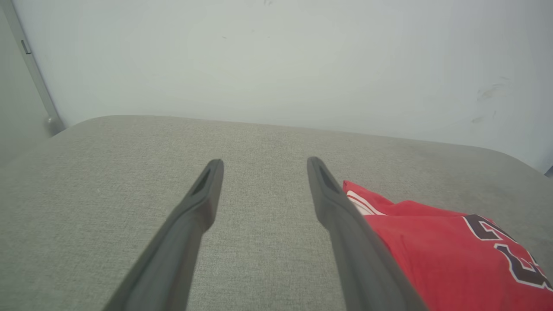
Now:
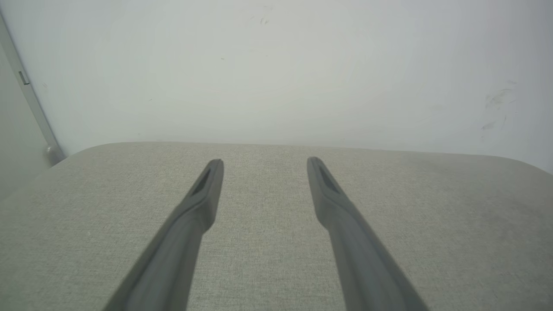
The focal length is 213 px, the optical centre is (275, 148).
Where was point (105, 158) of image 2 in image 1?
[109, 127]
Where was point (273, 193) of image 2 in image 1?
[269, 165]
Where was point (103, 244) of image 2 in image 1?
[112, 199]
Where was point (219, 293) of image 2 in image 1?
[219, 242]
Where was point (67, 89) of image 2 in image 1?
[68, 60]
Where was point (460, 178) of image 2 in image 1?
[443, 163]
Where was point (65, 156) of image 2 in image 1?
[65, 127]
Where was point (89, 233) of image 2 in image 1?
[98, 190]
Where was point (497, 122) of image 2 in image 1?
[486, 116]
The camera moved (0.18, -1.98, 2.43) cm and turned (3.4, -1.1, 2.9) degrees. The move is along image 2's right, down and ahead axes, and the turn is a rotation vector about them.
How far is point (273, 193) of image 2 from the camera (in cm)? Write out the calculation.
In image 1: (269, 165)
Lens distortion: small
Corrected for the turn = (269, 165) rotated by (-3.4, 1.1, -2.9) degrees = (274, 178)
Parallax in y = 178 − 193 = -15 px
Pixels from centre = 178 − 148 = 30 px
Depth = (focal length × move down − pixels from centre × move ahead) / parallax = (213 × (-1.98) − 30 × 2.43) / (-15) = (-421.74 − 72.9) / (-15) = -494.64 / (-15) = 33.0 cm
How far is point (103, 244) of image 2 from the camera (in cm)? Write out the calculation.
In image 1: (112, 199)
Lens distortion: too large to triangulate
Depth by eye ≈ 23.3 cm
